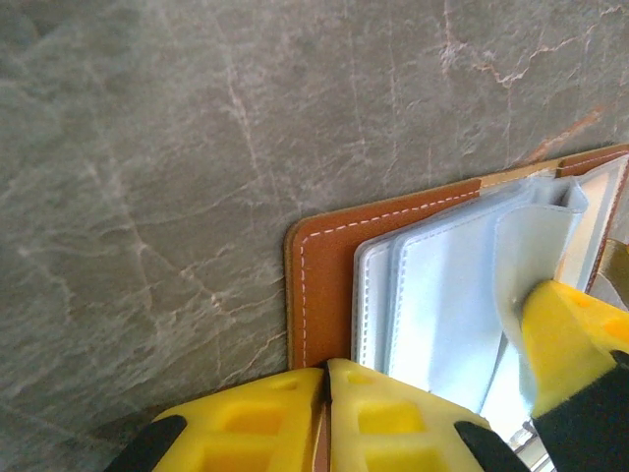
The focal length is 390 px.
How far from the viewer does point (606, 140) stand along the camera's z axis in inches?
5.74

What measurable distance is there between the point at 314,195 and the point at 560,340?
8.5cm

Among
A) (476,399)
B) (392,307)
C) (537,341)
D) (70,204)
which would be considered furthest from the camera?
(476,399)

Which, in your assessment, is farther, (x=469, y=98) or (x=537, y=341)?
(x=537, y=341)

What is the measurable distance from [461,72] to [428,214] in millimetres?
33

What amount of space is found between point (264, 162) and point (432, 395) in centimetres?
5.1

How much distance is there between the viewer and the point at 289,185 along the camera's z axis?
0.072 meters

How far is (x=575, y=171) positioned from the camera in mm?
133

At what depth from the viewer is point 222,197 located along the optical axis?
0.065 metres

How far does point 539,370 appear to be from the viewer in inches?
4.41

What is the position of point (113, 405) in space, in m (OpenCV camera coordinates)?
(-0.034, 0.030, 0.067)

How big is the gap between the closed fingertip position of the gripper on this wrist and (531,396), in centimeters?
6.9

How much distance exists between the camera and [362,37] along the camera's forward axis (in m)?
0.070

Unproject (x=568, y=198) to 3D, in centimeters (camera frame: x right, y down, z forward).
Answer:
(8.4, -1.3, 12.4)

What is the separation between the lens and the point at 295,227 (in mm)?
75

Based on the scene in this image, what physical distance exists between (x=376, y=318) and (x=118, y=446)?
0.058 meters

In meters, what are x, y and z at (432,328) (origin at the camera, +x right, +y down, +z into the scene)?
(0.034, 0.025, 0.106)

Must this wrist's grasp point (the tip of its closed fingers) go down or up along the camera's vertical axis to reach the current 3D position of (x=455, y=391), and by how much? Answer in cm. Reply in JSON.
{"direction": "down", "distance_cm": 1.9}

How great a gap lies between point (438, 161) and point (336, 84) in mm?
37

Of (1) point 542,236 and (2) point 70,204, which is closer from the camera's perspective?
(2) point 70,204

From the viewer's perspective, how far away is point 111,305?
0.200 feet

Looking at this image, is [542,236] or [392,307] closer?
[392,307]

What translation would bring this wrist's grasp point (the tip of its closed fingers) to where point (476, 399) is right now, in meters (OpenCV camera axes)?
(0.062, 0.027, 0.053)

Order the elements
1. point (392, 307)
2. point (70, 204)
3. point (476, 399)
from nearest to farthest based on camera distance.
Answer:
point (70, 204) < point (392, 307) < point (476, 399)

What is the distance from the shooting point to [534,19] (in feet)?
0.316

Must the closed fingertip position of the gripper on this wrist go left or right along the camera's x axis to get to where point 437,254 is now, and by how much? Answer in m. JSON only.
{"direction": "right", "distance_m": 0.030}

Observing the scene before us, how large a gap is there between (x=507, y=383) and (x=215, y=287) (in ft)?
0.468
